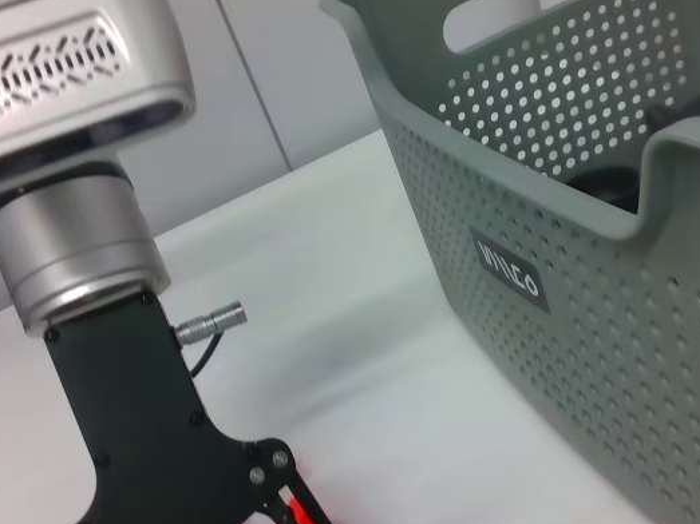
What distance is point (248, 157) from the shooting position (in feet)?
2.48

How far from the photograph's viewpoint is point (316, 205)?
67.6 centimetres

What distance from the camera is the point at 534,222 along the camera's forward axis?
27.1 centimetres

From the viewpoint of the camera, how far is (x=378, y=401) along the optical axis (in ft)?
1.44

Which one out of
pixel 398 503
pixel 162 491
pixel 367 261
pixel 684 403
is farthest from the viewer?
pixel 367 261

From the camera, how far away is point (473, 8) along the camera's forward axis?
75.8cm

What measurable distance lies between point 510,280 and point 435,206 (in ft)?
0.23

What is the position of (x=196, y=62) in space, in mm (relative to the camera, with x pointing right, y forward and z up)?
(-132, 704, 172)

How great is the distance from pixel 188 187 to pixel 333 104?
15.5cm

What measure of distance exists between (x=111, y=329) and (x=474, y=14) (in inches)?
22.52

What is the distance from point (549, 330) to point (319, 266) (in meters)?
0.29

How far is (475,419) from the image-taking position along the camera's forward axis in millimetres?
402

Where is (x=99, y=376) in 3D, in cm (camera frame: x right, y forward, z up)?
(-8.7, 28.6, -4.0)

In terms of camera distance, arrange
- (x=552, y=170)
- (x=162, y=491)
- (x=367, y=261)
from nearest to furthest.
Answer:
(x=162, y=491) < (x=552, y=170) < (x=367, y=261)

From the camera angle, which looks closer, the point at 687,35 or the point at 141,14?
the point at 141,14

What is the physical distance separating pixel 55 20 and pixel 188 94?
0.138 feet

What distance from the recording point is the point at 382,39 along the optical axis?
0.44m

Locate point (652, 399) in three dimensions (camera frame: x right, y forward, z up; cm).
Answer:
(9.8, 26.1, -4.4)

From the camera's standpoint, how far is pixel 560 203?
241 millimetres

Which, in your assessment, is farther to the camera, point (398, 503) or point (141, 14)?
point (398, 503)

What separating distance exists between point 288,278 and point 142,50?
1.146 ft

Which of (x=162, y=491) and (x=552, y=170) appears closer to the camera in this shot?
(x=162, y=491)

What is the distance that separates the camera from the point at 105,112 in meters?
0.24
